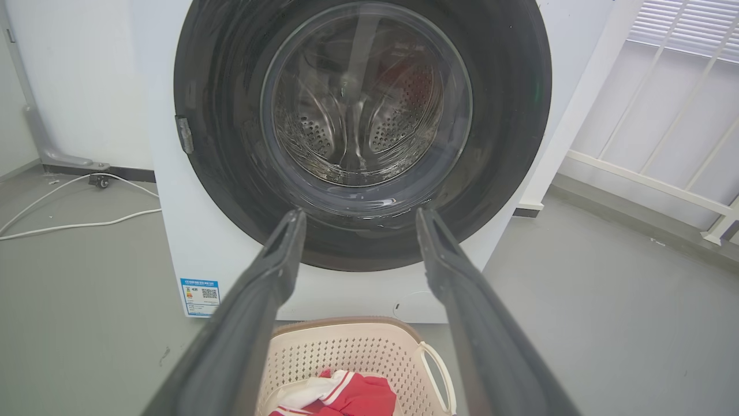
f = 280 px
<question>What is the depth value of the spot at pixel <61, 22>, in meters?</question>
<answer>Approx. 0.75 meters.</answer>
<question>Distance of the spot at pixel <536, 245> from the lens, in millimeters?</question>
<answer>Approx. 1122 millimeters.</answer>
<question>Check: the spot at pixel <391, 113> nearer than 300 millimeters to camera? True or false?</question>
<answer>False.</answer>
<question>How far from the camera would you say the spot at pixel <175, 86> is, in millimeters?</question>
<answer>Approx. 340 millimeters.</answer>
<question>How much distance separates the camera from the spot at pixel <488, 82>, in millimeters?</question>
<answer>Approx. 377 millimeters.</answer>
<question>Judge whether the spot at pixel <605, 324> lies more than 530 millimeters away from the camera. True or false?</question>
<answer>True.</answer>
